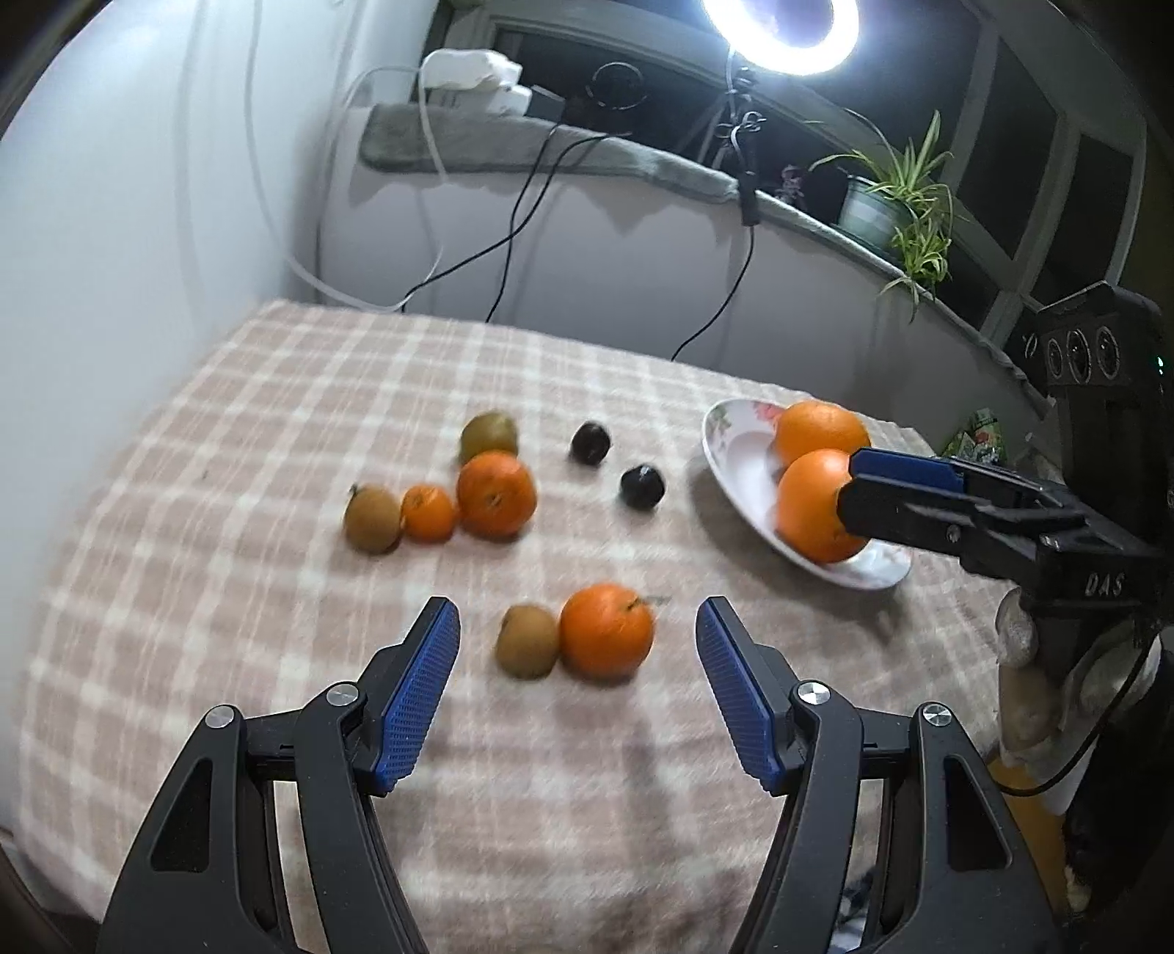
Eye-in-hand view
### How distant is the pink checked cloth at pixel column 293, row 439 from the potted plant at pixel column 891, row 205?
0.796 m.

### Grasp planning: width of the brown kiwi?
0.024 m.

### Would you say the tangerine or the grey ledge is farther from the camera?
The grey ledge.

